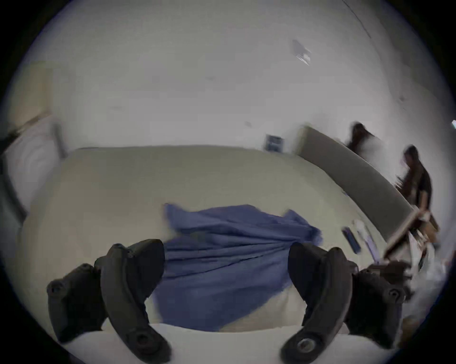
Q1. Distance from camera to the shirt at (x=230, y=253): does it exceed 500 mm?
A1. Nope.

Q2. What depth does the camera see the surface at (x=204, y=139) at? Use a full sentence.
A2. Looking through the camera, the surface at (x=204, y=139) is about 955 mm away.

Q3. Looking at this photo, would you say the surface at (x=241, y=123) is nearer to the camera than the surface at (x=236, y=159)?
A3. Nope.

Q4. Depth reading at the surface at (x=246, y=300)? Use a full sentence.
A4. The camera sees the surface at (x=246, y=300) at a depth of 236 mm.

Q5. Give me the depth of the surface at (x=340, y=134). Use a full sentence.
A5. From the lens, the surface at (x=340, y=134) is about 1396 mm away.

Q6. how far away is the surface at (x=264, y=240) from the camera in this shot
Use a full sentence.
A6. Relative to the camera, the surface at (x=264, y=240) sits at a depth of 368 mm.

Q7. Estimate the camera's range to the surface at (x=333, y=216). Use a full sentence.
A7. The surface at (x=333, y=216) appears at a camera distance of 555 mm.

